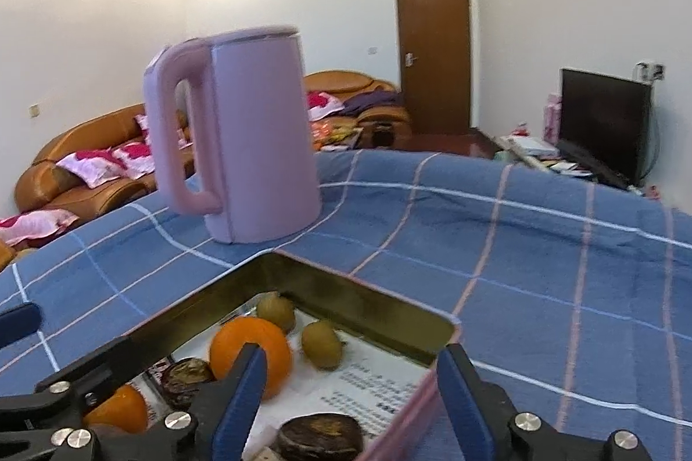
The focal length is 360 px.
If the orange at pixel (240,330) and the dark television traded places in a tray, with the dark television moving to where the orange at pixel (240,330) is, which way in the image would the dark television move, right or left? Left.
If two balls were rolled at equal speed straight from the camera, one to the orange at pixel (240,330) and one to the dark television, which object would be hit later, the dark television or the orange at pixel (240,330)? The dark television.
If you stood behind the lens, would the dark television be on your right compared to the small tan-yellow round fruit at pixel (321,344)? Yes.
Which has less clearance from the photo's top edge, the dark television or the orange at pixel (240,330)? The dark television.
